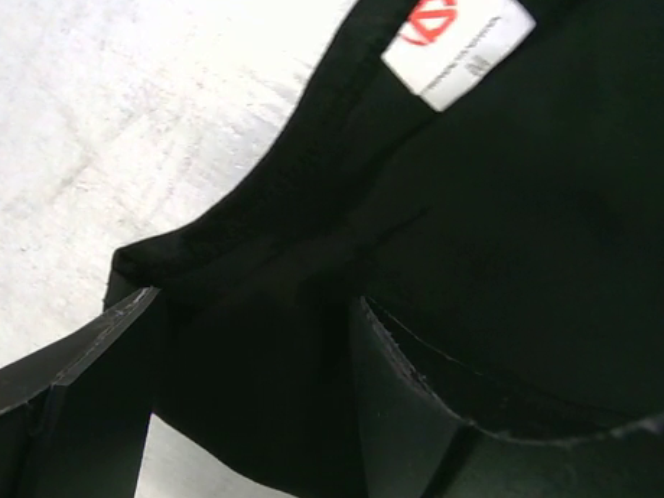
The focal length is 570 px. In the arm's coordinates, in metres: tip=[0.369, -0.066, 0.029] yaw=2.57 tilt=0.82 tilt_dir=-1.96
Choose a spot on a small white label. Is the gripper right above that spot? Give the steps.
Small white label: at (466, 25)
Spot straight below the gripper: (260, 301)
Offset right in the picture ≈ 0.052 m
Offset up in the picture ≈ 0.071 m
Picture right, in the arm's axes = (cos(yaw), sin(yaw)) = (cos(2.57), sin(2.57)) = (-0.841, 0.541)
Picture up, in the arm's axes = (-sin(yaw), cos(yaw)) = (-0.541, -0.841)
Move = offset right * picture right + offset up * picture up = 0.052 * (-0.841, 0.541) + 0.071 * (-0.541, -0.841) = (-0.082, -0.032) m
New position = tip + move = (0.369, -0.066) + (-0.082, -0.032) = (0.287, -0.098) m
Distance to move = sqrt((-0.082)^2 + (-0.032)^2) = 0.088 m
Lined up (within 0.02 m)? 0.088 >= 0.02, so no
